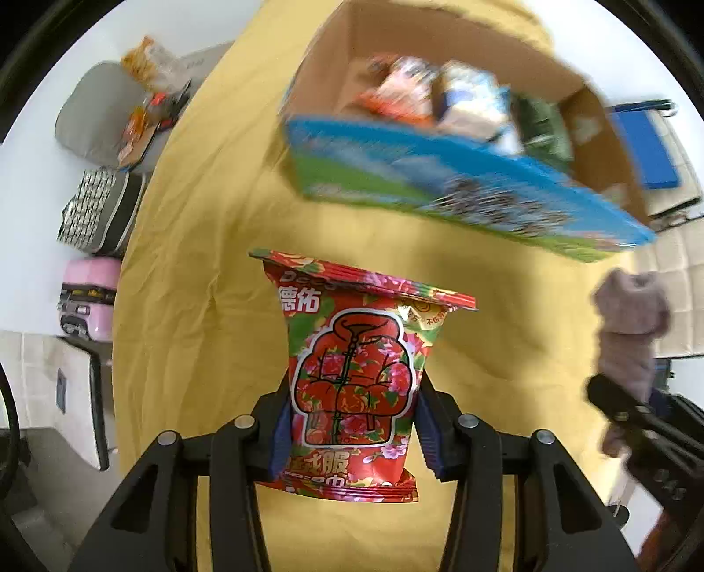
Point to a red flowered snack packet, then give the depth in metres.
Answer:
[356,360], 0.094 metres

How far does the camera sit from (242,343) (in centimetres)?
20.9

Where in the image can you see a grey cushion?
(94, 114)

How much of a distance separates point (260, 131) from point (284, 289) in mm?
241

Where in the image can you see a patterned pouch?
[94, 210]

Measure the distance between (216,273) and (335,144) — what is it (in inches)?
5.98

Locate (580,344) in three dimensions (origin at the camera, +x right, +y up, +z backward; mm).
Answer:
(249, -52, -216)

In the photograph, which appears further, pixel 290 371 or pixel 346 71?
pixel 346 71

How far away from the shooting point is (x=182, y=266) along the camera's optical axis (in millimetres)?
218

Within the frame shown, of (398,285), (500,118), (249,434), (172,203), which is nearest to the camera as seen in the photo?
(249,434)

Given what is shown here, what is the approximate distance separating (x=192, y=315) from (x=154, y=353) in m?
0.061

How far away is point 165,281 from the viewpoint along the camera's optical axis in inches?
8.49

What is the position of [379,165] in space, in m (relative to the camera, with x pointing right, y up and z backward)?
(0.016, 0.083, -0.156)

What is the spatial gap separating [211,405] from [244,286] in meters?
0.110

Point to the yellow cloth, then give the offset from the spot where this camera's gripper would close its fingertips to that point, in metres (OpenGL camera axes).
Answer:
[197,285], offset (-0.140, 0.046, -0.085)

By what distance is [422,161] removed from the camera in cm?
14.3

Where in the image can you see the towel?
(629, 334)

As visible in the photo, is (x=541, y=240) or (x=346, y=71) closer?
(x=541, y=240)

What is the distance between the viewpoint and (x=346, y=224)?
0.741 ft

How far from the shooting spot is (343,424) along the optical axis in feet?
0.306

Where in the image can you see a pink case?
(86, 299)

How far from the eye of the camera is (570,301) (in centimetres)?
22.3

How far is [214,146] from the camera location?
0.238 m
